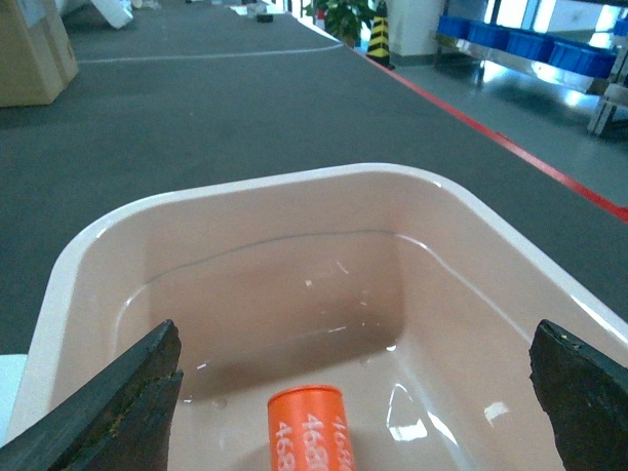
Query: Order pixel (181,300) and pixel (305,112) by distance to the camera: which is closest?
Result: pixel (181,300)
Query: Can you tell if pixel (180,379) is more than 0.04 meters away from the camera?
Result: yep
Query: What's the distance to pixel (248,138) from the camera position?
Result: 0.730 meters
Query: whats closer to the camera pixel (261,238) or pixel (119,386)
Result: pixel (119,386)
